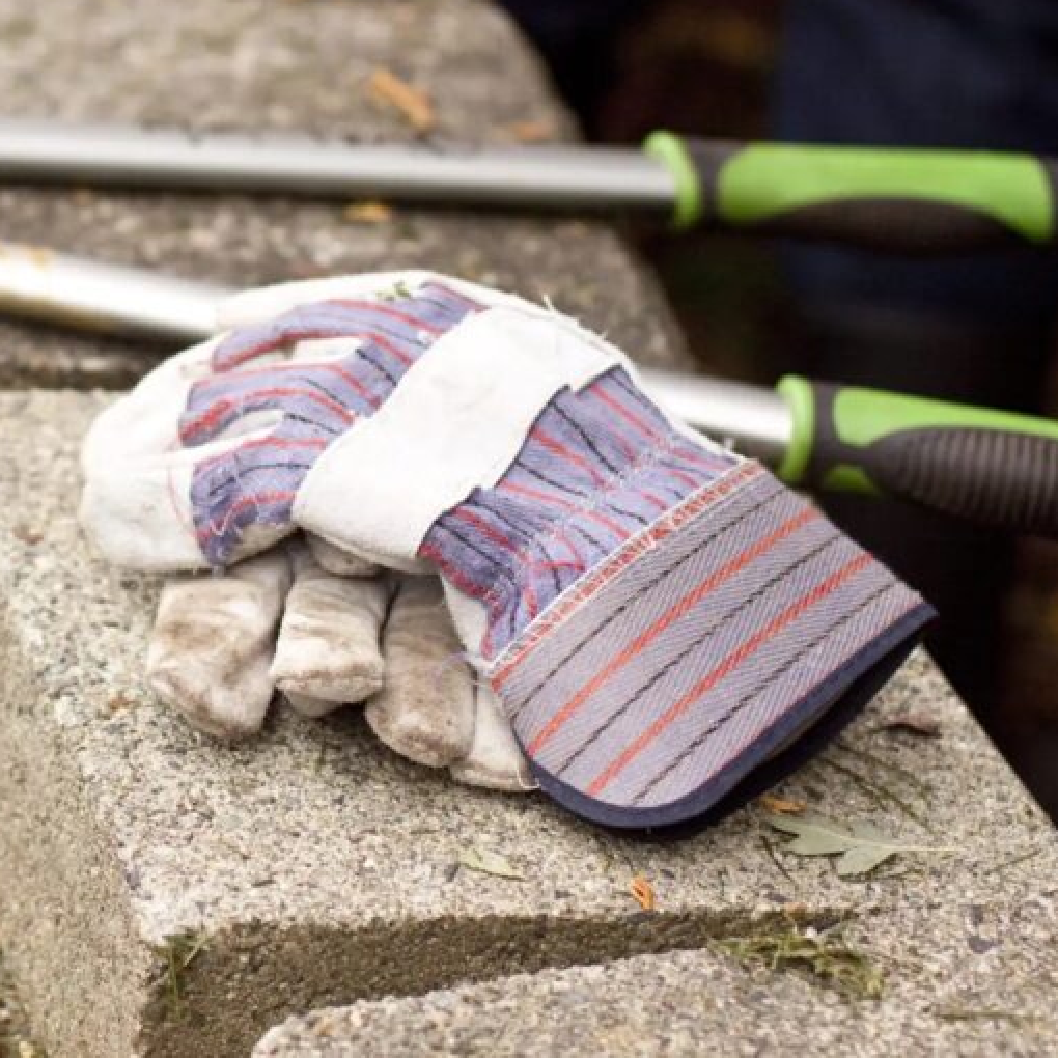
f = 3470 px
teleop here, will the pair of work gloves fit between the pads at 220 millimetres open?
Yes.
What would you say the width of the white leather patch seen at (444, 428) is (millimeters)? Tell me briefly.
37 millimetres wide.
What's the span of the white leather patch seen at (444, 428) along its longest direction (millimeters)? Tell me briefly.
About 90 millimetres.
Which one is farther, camera-wise: the aluminum extension pole seen at (5, 274) or the pair of work gloves? Tell me briefly.
The aluminum extension pole is the farther one.
Compute the norm of the vector from the pair of work gloves seen at (486, 552) to the aluminum extension pole seen at (5, 274). (Unit: millimeters) Tell me briefly.
Looks like 217 millimetres.
